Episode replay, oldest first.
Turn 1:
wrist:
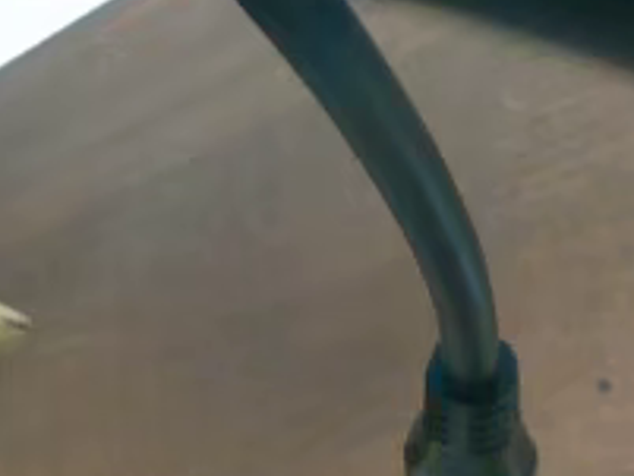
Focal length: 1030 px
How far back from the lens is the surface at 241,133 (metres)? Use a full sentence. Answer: The scene depth at the surface at 241,133 is 0.559 meters.
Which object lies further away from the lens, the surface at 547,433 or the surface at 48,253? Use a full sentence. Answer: Comparing how far the surface at 547,433 and the surface at 48,253 are from the camera, the farther is the surface at 48,253.
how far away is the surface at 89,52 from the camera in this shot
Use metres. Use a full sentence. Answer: The surface at 89,52 is at a depth of 0.666 meters.
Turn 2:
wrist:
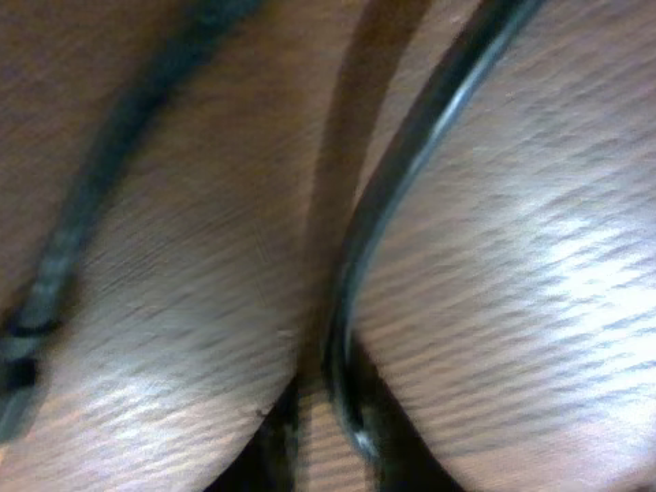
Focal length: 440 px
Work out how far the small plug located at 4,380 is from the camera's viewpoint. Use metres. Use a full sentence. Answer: The camera is separated from the small plug located at 4,380 by 0.091 meters.
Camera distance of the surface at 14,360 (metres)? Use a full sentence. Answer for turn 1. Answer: The camera sees the surface at 14,360 at a depth of 0.603 meters.
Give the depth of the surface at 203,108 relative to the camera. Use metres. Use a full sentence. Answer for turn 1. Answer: The scene depth at the surface at 203,108 is 0.583 meters.
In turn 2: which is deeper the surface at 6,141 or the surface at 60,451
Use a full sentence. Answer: Of the surface at 6,141 and the surface at 60,451, the more distant from the viewpoint is the surface at 60,451.
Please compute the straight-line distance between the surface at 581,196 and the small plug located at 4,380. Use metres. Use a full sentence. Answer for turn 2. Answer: A string stretched from the surface at 581,196 to the small plug located at 4,380 would measure 0.114 meters.
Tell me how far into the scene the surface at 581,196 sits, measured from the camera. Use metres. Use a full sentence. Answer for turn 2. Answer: The depth of the surface at 581,196 is 0.069 meters.
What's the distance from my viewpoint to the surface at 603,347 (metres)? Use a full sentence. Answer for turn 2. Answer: The distance between the camera and the surface at 603,347 comes out to 0.087 meters.
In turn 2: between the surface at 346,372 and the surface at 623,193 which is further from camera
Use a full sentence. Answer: When the surface at 346,372 and the surface at 623,193 are compared by camera distance, the farther is the surface at 346,372.
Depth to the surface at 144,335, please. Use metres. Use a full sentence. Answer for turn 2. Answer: Looking through the camera, the surface at 144,335 is about 0.087 meters away.
